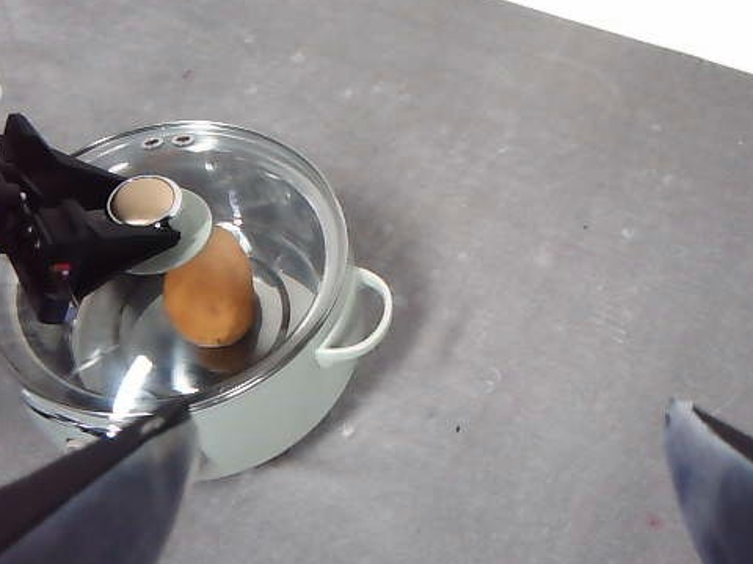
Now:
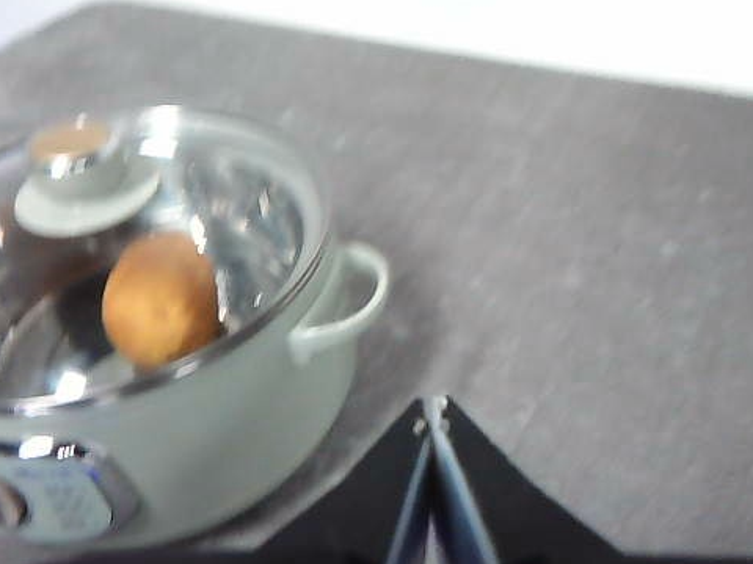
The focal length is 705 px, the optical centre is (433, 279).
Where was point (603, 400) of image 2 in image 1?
[554, 373]
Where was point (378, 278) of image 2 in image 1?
[385, 301]
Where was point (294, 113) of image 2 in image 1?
[304, 56]
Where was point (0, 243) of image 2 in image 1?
hidden
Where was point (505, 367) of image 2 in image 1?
[481, 339]
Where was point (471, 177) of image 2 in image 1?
[466, 144]
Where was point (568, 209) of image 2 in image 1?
[548, 185]
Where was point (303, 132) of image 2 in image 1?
[314, 79]
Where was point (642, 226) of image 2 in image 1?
[609, 207]
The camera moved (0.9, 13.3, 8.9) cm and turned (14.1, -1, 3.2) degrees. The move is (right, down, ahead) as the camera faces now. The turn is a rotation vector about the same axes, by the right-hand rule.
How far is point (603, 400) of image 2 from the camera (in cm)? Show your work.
Match in image 1: (554, 373)
Lens distortion: small
Without the rotation = (554, 373) rotated by (-14.1, 1, -3.2) degrees = (586, 552)
Shift in y = 552 − 400 = 152 px
Pixels from centre = 552 − 279 = 273 px
Depth = (focal length × move down − pixels from centre × move ahead) / shift = (705 × 13.3 − 273 × 8.9) / 152 = (9376.5 − 2429.7) / 152 = 6946.8 / 152 = 45.7 cm
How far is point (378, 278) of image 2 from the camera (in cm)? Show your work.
Match in image 1: (385, 301)
Lens distortion: small
Without the rotation = (385, 301) rotated by (-14.1, 1, -3.2) degrees = (402, 482)
Shift in y = 482 − 278 = 204 px
Pixels from centre = 482 − 279 = 203 px
Depth = (focal length × move down − pixels from centre × move ahead) / shift = (705 × 13.3 − 203 × 8.9) / 204 = (9376.5 − 1806.7) / 204 = 7569.8 / 204 = 37.1 cm
